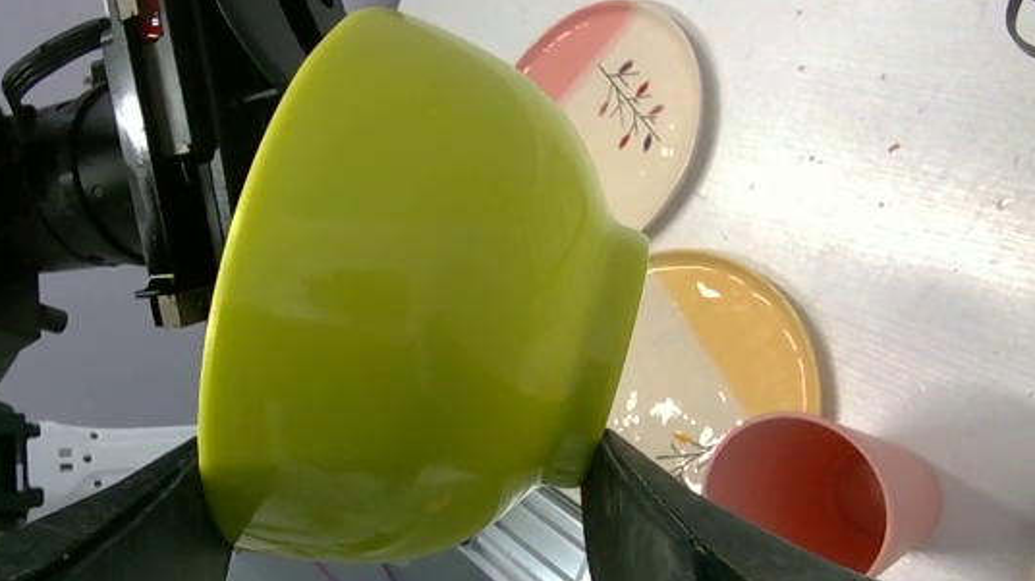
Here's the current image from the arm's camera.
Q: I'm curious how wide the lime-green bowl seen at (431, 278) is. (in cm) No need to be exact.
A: 7 cm
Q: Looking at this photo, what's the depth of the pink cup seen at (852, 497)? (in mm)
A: 423 mm
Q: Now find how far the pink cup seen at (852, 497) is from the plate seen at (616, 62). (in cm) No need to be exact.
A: 36 cm
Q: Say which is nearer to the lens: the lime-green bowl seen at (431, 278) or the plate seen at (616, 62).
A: The lime-green bowl
